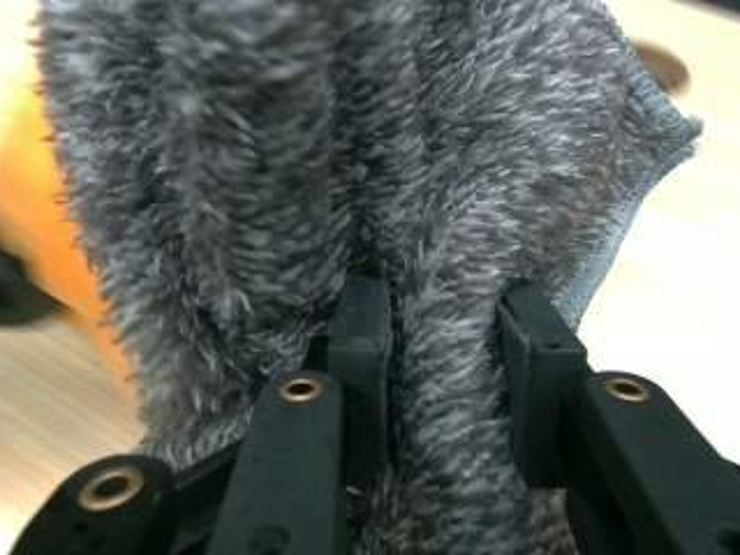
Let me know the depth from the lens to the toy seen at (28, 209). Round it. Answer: The estimated depth of the toy seen at (28, 209) from the camera is 12 cm.
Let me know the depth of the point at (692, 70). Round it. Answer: The estimated depth of the point at (692, 70) from the camera is 29 cm.
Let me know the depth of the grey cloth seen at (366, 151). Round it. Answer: The estimated depth of the grey cloth seen at (366, 151) from the camera is 9 cm.
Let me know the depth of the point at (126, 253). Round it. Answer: The estimated depth of the point at (126, 253) from the camera is 9 cm.
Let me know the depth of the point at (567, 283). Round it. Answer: The estimated depth of the point at (567, 283) from the camera is 11 cm.
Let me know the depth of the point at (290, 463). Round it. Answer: The estimated depth of the point at (290, 463) from the camera is 6 cm.
